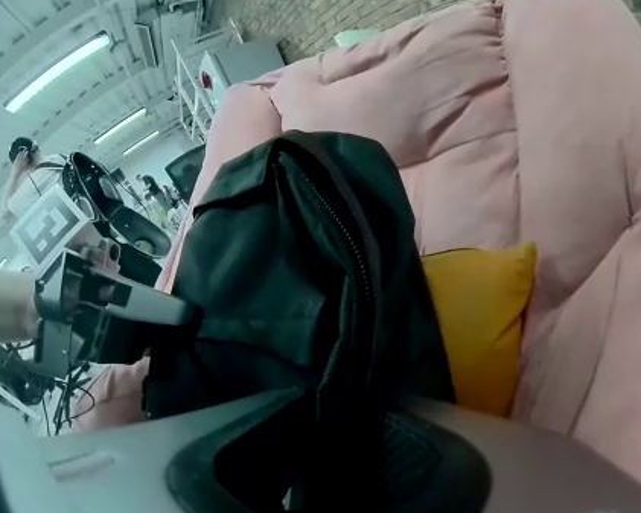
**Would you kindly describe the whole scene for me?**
A dark zippered bag is in front of a puffy pink sofa, with a yellow cushion beside it. A gripper reaches in from the left, where a black-and-white square marker is also visible. Behind are a cluttered workspace, bright ceiling lights and a brick surface.

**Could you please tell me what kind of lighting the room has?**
The room is lit by bright tube-shaped lights on the ceiling.

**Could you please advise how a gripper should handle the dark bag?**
Grip the fabric firmly and lift slowly.

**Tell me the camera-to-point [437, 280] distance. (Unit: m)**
0.185 m

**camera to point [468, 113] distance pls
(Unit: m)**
0.214 m

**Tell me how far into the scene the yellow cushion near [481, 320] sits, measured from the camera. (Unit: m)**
0.150 m

